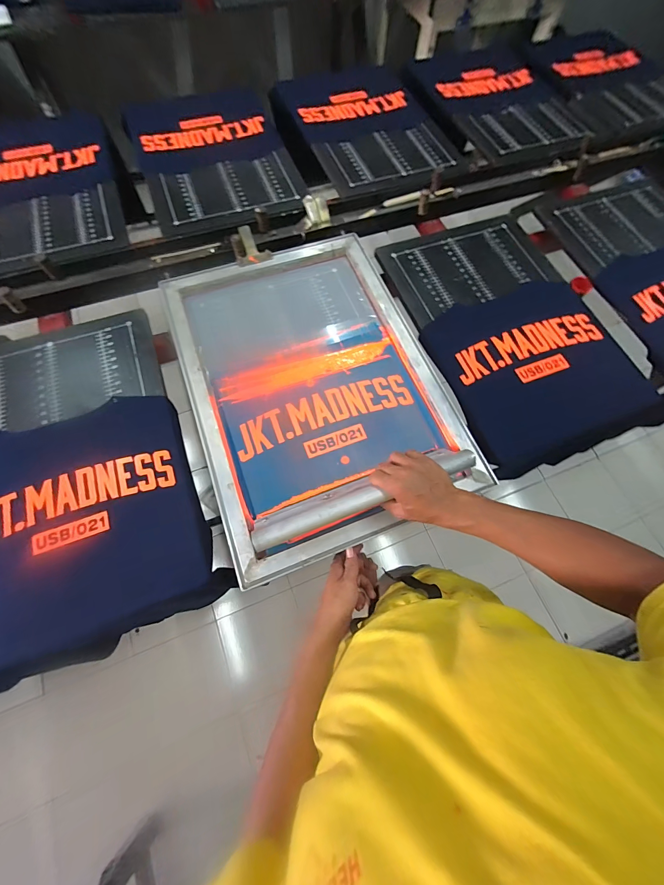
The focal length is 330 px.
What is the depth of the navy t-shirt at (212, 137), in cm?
95.1
